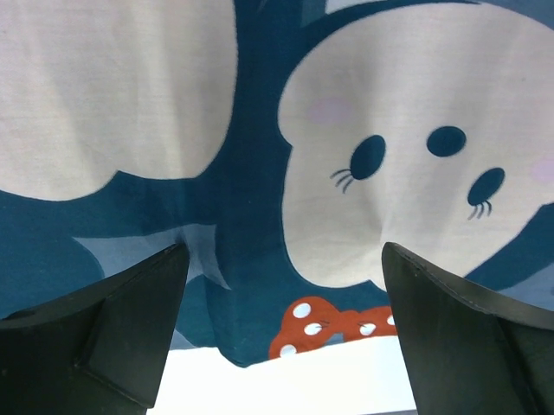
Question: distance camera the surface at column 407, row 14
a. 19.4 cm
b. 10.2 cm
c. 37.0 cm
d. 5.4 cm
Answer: b.

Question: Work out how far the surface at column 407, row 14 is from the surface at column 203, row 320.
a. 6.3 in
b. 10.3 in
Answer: a.

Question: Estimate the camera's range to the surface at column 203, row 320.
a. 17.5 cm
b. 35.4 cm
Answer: a.

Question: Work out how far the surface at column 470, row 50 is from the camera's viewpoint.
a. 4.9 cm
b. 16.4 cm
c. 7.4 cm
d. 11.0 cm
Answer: d.

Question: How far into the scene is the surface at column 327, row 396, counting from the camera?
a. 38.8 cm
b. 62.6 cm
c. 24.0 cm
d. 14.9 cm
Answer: c.

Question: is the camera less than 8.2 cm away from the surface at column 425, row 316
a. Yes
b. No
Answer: b.

